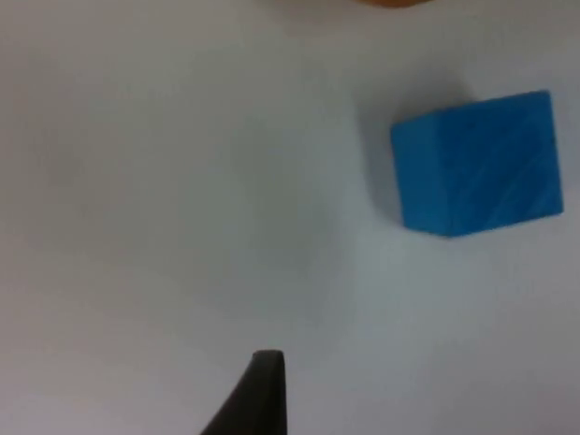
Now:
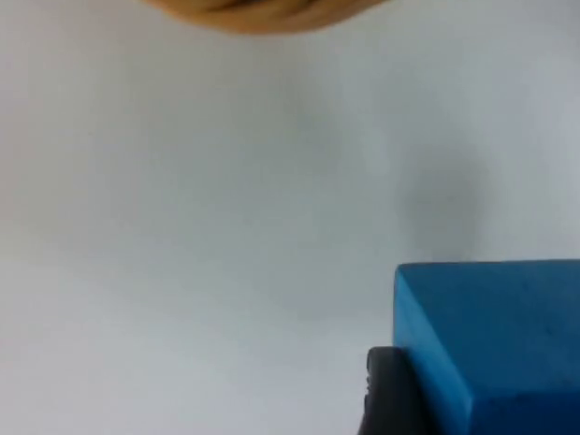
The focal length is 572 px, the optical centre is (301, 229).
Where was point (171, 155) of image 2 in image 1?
[283, 104]
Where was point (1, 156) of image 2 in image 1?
[181, 92]
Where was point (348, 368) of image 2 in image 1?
[374, 263]
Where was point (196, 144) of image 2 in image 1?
[299, 99]
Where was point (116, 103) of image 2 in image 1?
[257, 68]
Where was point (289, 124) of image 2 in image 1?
[355, 93]
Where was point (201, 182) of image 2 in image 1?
[298, 123]
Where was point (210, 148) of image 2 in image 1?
[307, 102]
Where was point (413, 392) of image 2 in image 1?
on the gripper
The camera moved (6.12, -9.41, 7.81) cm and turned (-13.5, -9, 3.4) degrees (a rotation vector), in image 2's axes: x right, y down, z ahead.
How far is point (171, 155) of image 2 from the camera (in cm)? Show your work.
Match in image 1: (283, 104)
Lens distortion: small
Corrected for the turn = (283, 104) rotated by (13.5, 9, -3.4) degrees = (364, -51)
Parallax in y = -51 - 155 = -206 px
Pixels from centre = -51 - 229 = -280 px
Depth = (focal length × move down - pixels from centre × move ahead) / parallax = (572 × (-9.41) - (-280) × 7.81) / (-206) = (-5382.52 - (-2186.8)) / (-206) = -3195.72 / (-206) = 15.5 cm
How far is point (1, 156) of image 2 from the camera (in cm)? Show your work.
Match in image 1: (181, 92)
Lens distortion: small
Corrected for the turn = (181, 92) rotated by (13.5, 9, -3.4) degrees = (254, -52)
Parallax in x = 254 - 1 = 253 px
Pixels from centre = 254 - 301 = -47 px
Depth = (focal length × move right - pixels from centre × move ahead) / parallax = (572 × 6.12 - (-47) × 7.81) / 253 = (3500.64 - (-367.07)) / 253 = 3867.71 / 253 = 15.3 cm
